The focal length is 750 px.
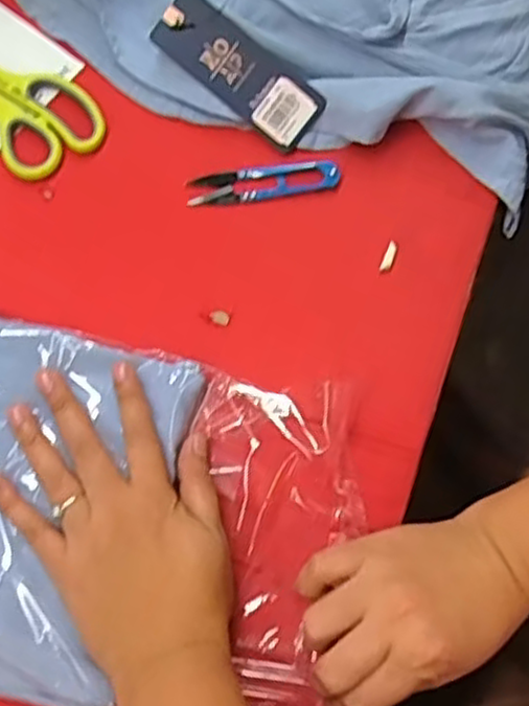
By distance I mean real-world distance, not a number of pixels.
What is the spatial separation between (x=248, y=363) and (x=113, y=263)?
4.40 inches

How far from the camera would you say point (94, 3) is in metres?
0.520

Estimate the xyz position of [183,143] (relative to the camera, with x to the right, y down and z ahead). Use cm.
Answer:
(-5.6, -14.6, 52.4)

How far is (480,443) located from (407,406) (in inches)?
37.66

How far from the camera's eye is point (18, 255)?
50.4 cm

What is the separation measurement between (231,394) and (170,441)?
0.048 metres

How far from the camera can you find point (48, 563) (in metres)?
0.439

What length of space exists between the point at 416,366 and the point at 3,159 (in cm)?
31.0

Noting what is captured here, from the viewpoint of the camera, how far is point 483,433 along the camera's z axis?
137.5 centimetres

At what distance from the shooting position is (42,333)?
47.0cm

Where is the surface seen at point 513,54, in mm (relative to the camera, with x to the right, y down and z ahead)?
(179, -213, 528)

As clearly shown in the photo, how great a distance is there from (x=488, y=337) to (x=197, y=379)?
34.65 inches

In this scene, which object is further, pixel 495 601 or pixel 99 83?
pixel 99 83

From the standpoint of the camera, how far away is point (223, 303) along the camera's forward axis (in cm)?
50.3

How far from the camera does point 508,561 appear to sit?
1.350 feet

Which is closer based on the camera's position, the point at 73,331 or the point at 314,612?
the point at 314,612

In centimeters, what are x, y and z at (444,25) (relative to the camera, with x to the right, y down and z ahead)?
(12.7, -23.0, 52.0)

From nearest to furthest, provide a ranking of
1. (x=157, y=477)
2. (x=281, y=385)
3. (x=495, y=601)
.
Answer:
(x=495, y=601) → (x=157, y=477) → (x=281, y=385)

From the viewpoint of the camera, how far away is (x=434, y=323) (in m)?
0.508

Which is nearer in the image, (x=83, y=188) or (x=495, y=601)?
(x=495, y=601)

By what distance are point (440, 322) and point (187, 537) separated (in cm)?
22.0

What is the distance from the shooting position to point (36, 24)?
537mm

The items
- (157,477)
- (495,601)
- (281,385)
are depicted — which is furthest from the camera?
(281,385)
